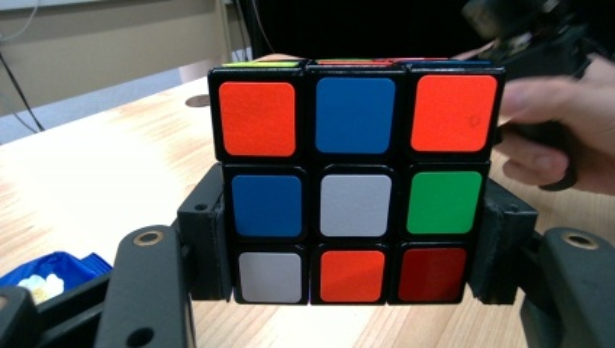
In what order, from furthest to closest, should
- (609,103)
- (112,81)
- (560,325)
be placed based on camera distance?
(112,81), (609,103), (560,325)

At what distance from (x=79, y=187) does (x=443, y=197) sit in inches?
13.09

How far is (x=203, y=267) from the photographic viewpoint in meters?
0.08

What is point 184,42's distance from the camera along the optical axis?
1640mm

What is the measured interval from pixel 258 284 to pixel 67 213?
0.866 feet

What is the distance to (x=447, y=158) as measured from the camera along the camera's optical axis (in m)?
0.07

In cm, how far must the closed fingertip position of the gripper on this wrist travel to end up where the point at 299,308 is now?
11.7

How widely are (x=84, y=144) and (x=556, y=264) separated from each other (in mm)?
435

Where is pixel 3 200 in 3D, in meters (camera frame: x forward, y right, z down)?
(0.282, -0.273, 0.024)

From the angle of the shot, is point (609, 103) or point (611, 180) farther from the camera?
point (611, 180)

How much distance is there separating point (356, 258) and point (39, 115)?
63.66 inches

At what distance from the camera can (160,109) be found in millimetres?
438

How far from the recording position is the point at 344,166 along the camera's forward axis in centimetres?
7.4

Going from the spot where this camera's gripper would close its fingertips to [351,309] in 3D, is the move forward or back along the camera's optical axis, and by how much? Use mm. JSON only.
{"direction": "forward", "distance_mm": 81}

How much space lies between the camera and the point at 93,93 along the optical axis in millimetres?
1380

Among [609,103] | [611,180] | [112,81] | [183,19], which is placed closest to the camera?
[609,103]

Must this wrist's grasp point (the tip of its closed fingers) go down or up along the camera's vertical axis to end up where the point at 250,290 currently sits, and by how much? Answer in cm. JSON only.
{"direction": "down", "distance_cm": 3.0}

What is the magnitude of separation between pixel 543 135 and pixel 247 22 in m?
1.45

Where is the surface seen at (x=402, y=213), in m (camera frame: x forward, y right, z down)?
(0.078, 0.023, 0.010)

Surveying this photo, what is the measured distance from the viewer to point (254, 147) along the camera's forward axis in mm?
73

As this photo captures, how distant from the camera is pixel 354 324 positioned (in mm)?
185

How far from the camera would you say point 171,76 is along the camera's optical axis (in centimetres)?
165.5

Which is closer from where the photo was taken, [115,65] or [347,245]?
[347,245]

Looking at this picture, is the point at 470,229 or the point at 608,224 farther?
the point at 608,224

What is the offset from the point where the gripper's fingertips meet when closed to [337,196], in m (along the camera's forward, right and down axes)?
(-0.035, -0.003, 0.003)

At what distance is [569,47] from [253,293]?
0.21 meters

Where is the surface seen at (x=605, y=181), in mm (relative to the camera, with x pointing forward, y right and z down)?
(199, 190, 5)
